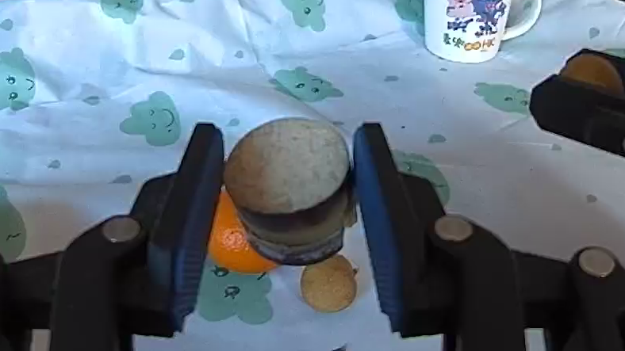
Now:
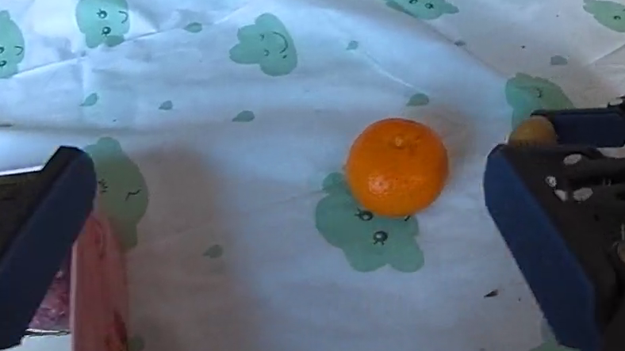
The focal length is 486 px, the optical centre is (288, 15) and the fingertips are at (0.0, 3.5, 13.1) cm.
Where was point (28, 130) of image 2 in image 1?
out of view
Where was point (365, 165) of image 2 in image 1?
[215, 222]
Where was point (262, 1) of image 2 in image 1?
[157, 81]
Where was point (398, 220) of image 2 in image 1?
[251, 277]
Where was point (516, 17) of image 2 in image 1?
[401, 101]
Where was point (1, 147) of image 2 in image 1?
out of view
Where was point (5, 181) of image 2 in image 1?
out of view
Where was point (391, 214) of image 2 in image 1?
[243, 270]
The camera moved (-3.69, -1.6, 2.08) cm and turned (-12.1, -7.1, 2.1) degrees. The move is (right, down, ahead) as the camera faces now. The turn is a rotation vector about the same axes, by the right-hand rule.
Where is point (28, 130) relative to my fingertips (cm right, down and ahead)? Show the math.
Match in image 1: out of view, so can't triangulate
Depth by eye ≈ 26.2 cm
Right of the camera ≈ -16.0 cm
Down from the camera ≈ 7.1 cm
From the fingertips = (right, down, depth) - fingertips = (-16.0, 7.1, 26.2) - (0.0, 3.5, 13.1) = (-16.0, 3.6, 13.1) cm
Would closing now pinch that exact spot? no
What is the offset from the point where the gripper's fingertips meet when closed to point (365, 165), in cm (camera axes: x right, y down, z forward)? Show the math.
Match in image 1: (215, 222)
Lens distortion: too large to triangulate
Depth by eye ≈ 19.8 cm
Right of the camera ≈ 3.3 cm
Down from the camera ≈ 6.4 cm
From the fingertips = (right, down, depth) - fingertips = (3.3, 6.4, 19.8) - (0.0, 3.5, 13.1) = (3.3, 2.9, 6.7) cm
Would closing now pinch that exact spot? no
